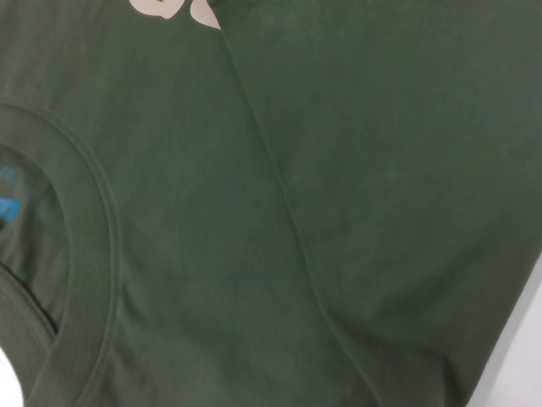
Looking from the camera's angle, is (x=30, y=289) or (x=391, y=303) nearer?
(x=391, y=303)

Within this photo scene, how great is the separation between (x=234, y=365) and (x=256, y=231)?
0.190 feet

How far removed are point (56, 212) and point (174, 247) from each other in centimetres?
6.6

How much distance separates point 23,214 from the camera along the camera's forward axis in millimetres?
259

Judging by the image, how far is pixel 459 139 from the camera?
0.699 ft

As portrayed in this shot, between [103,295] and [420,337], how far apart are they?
0.144 meters

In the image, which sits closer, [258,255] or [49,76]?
[258,255]

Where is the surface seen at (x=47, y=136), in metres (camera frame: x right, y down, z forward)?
(-0.115, -0.035, 0.261)

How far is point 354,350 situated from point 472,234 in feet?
0.220

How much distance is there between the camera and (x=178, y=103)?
9.69 inches

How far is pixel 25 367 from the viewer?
0.251 metres

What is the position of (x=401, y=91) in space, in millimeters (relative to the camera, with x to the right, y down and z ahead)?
(54, -49, 221)

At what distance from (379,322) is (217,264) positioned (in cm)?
7.5

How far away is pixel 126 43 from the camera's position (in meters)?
0.257

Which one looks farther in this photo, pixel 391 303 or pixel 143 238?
pixel 143 238

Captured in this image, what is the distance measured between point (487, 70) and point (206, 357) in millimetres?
171

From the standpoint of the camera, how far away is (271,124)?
9.17 inches

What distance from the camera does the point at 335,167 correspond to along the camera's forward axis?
0.732 ft

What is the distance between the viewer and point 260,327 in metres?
0.221

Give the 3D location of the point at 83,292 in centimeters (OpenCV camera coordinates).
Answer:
(-9.1, 4.1, 24.5)

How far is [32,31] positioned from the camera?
0.271 m
